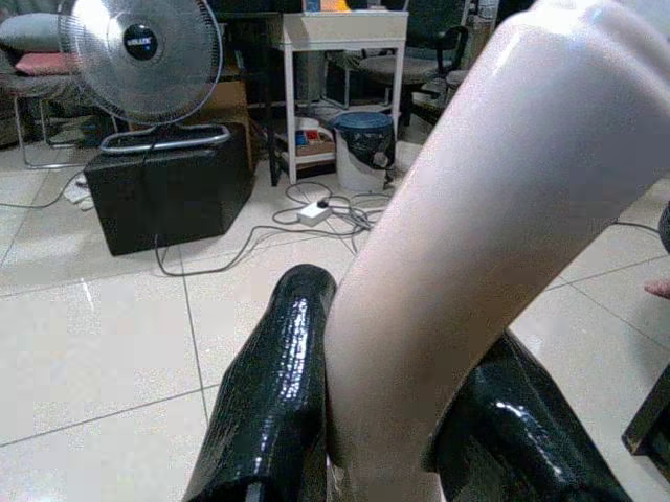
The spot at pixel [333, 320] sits 6.4cm from the camera.
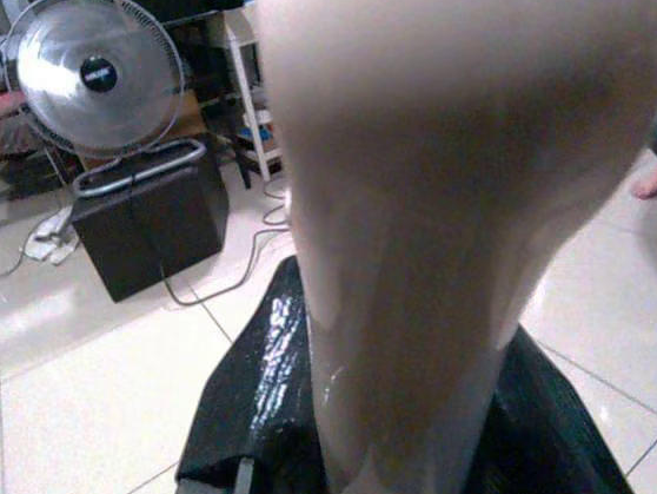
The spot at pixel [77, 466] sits 91.3cm from the camera.
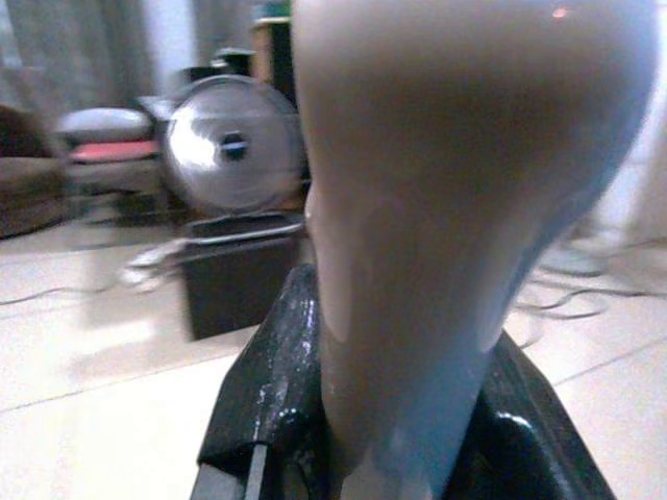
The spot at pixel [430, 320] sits 5.3cm from the camera.
